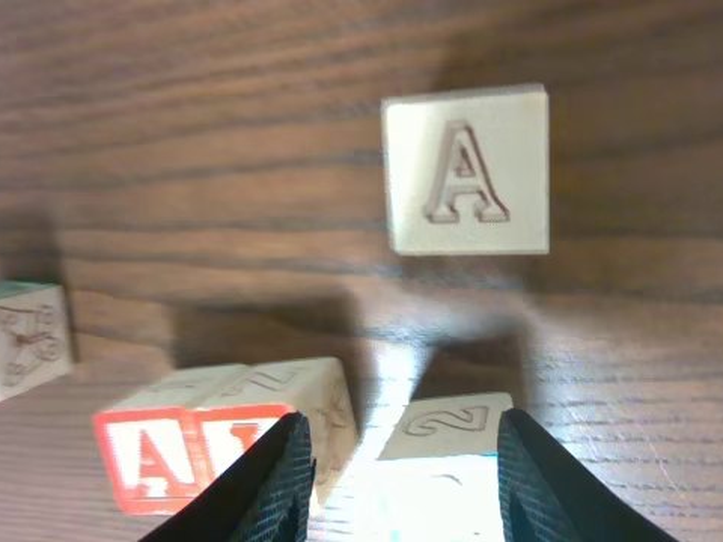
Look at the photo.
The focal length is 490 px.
Point [547, 89] lies at roughly 109 mm from the camera.
Point [630, 322] lies at roughly 112 mm from the camera.
The distance between the lens and point [372, 82] is 123 mm.
